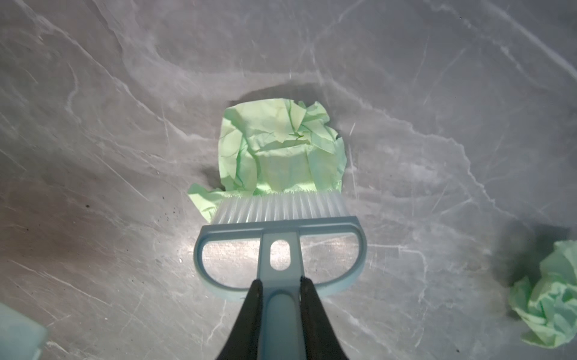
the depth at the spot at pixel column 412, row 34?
16.4 cm
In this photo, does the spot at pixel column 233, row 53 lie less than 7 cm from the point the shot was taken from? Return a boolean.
False
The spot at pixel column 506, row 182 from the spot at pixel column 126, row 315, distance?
43.1 cm
